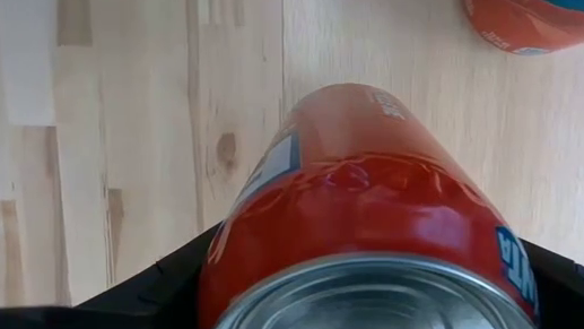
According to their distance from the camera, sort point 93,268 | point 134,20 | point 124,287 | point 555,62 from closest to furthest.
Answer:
point 124,287, point 555,62, point 134,20, point 93,268

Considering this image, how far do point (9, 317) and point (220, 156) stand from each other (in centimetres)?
30.1

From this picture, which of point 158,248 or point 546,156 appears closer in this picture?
point 546,156

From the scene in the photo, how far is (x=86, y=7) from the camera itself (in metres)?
0.333

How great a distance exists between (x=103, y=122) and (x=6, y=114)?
8.9 centimetres

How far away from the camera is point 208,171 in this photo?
337mm

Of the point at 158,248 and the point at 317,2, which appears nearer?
the point at 317,2

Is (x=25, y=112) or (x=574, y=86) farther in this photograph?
(x=25, y=112)

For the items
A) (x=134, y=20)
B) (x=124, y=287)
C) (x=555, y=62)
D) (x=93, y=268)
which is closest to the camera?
(x=124, y=287)

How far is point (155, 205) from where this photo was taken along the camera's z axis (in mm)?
347

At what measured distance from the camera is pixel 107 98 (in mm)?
340

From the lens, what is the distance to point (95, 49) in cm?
33.6

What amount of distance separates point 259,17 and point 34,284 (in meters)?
0.329

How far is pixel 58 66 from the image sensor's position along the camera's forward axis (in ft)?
1.121

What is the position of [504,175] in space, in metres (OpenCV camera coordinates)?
(0.104, 0.005, 0.169)

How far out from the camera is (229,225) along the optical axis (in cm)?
7.4

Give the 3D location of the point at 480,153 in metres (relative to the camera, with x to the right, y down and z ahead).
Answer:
(0.091, -0.006, 0.169)

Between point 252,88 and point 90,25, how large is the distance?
15.1 centimetres

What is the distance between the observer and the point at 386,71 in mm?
170

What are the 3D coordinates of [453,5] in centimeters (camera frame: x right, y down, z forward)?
(7.4, -7.3, 16.3)

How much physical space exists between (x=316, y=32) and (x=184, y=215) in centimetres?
23.2

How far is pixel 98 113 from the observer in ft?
1.123

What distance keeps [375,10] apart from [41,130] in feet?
1.062
